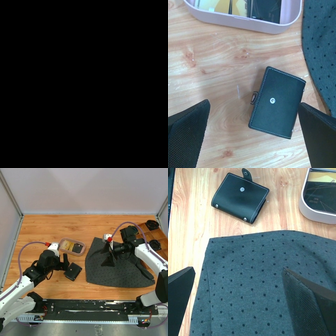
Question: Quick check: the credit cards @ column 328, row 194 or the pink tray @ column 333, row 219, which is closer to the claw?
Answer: The pink tray

